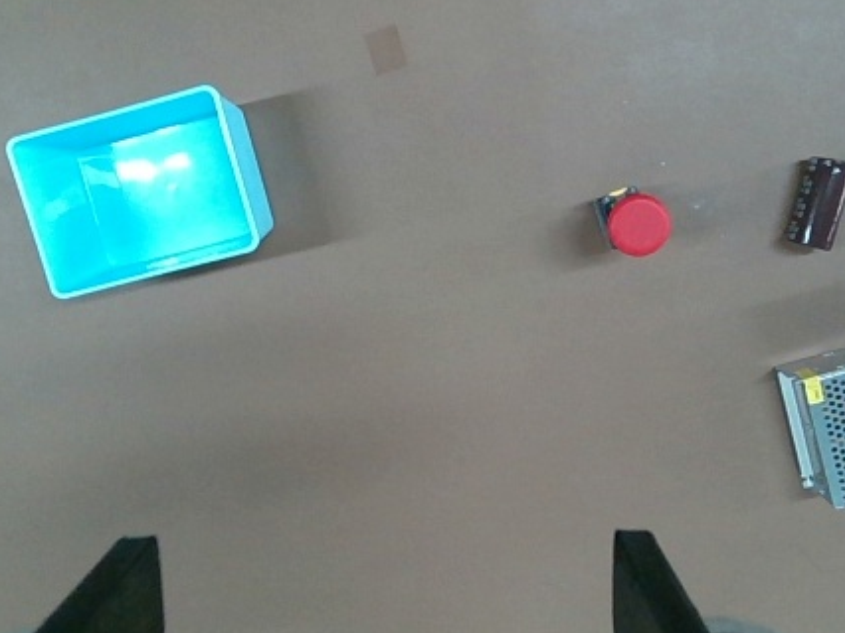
> The red button is how far from the camera? I need it in cm.
About 47.0 cm
> Edge to edge, how wide is the red button? I need it in cm.
About 3.8 cm
